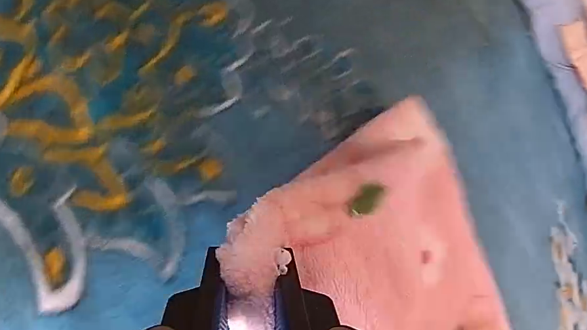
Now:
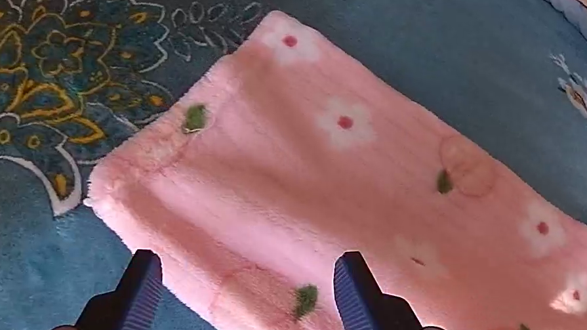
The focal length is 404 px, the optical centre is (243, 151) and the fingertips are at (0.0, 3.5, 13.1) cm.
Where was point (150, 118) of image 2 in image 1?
[198, 197]
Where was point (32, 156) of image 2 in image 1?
[15, 205]
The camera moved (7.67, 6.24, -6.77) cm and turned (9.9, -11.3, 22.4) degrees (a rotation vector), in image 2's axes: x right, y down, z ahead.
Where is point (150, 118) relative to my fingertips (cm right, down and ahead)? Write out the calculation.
In image 1: (198, 197)
Lens distortion: small
Without the rotation = (198, 197) rotated by (-9.9, 11.3, -22.4) degrees = (312, 267)
Shift in x = 312 − 150 = 162 px
Pixels from centre = 312 − 243 = 69 px
Depth = (focal length × move right − pixels from centre × move ahead) / shift = (404 × 7.67 − 69 × (-6.77)) / 162 = (3098.68 − (-467.13)) / 162 = 3565.81 / 162 = 22.0 cm
Right of the camera ≈ -5.2 cm
Down from the camera ≈ -1.9 cm
From the fingertips = (right, down, depth) − fingertips = (-5.2, -1.9, 22.0) − (0.0, 3.5, 13.1) = (-5.2, -5.4, 8.9) cm
Between the fingers? no
